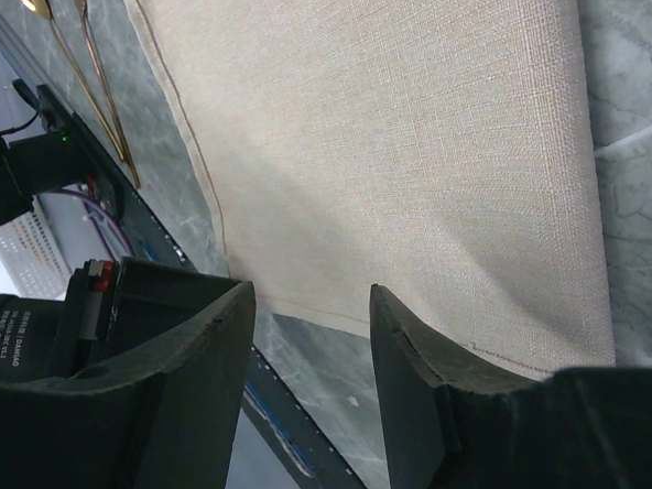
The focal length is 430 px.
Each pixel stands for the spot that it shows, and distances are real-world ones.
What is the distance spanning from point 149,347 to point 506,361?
14.8 cm

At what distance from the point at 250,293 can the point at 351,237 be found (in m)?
0.09

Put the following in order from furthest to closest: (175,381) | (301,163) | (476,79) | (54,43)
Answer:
(54,43) > (301,163) > (476,79) > (175,381)

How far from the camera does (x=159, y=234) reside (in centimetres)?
43.5

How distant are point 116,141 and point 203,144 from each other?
0.17 metres

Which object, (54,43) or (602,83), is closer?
(602,83)

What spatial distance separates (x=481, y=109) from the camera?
0.478ft

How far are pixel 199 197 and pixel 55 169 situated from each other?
0.25 metres

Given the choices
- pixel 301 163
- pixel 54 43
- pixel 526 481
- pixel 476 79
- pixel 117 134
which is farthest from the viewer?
pixel 54 43

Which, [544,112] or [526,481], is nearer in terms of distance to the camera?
[526,481]

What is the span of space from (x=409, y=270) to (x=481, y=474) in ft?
0.50

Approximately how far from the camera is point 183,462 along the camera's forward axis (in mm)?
79

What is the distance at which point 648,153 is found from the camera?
117mm

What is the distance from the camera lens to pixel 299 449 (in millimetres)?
383

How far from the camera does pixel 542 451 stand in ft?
0.12

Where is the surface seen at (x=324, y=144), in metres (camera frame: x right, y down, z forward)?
(-0.001, -0.048, 0.208)

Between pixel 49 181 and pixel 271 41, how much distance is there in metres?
0.39

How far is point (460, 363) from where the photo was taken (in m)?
0.08

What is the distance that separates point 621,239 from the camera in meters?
0.13

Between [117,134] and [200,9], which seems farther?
[117,134]

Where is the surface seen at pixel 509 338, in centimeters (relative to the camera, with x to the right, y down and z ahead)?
(7.5, 3.8, 17.6)

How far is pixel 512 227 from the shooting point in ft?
0.51

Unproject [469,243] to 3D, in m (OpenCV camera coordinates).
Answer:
(0.057, 0.000, 0.171)
